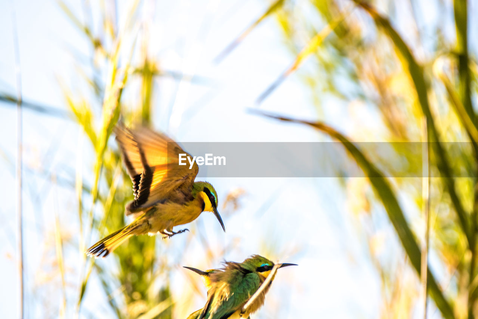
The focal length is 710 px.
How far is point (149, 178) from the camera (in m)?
0.75
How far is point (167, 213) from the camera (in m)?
0.82
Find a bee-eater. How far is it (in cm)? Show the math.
Pixel: (157, 188)
Edges: (151, 234), (164, 134)
Size in the image = √((164 − 151)² + (234 − 134)²) = 101 px
Real size ≈ 11.0 cm
Distance from the camera = focal length × real size ÷ size in the image = 710 × 11.0 ÷ 101 = 77.3 cm
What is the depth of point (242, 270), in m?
0.80
